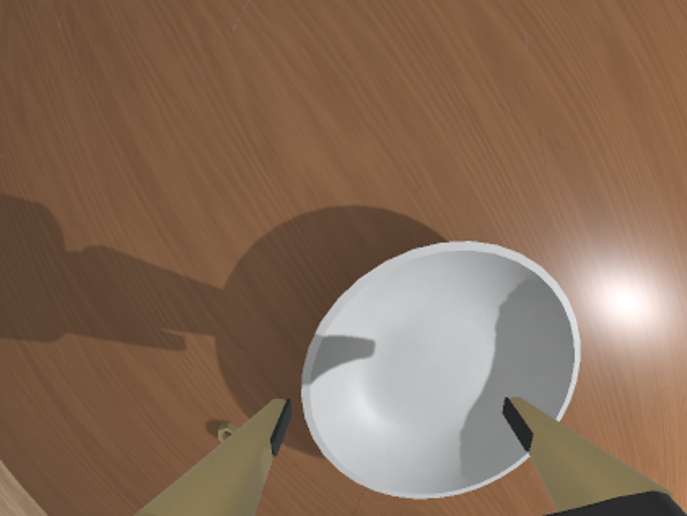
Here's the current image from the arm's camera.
(1) tcp to the nut along the approach axis, how far
In millimeters, please. Number only.
Solution: 26
(2) In the gripper's own coordinates, how far up or down is the surface at (157, 448) from its approach axis in millimeters? Number only. Use signs: + is down.
Solution: +50
(3) Determine, in the wrist camera frame, whether the TCP must shift up or down to point straight at the nut.
Solution: down
